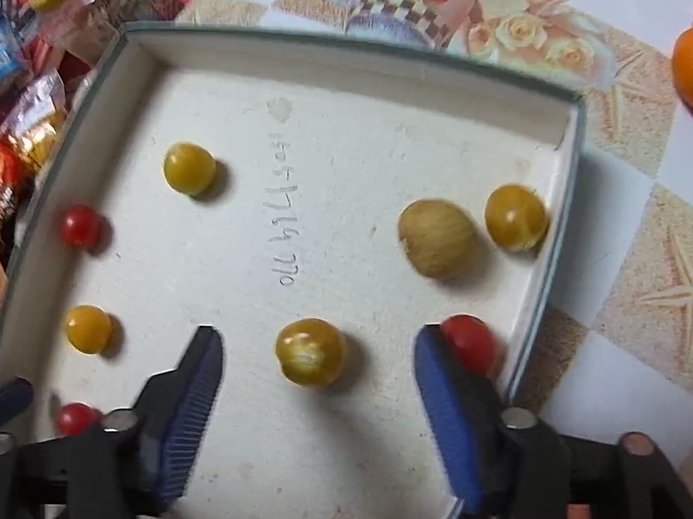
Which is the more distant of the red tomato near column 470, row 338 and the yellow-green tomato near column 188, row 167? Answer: The yellow-green tomato
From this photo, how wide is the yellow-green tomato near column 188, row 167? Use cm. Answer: 2.3 cm
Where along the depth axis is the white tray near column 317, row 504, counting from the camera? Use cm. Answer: 13.7 cm
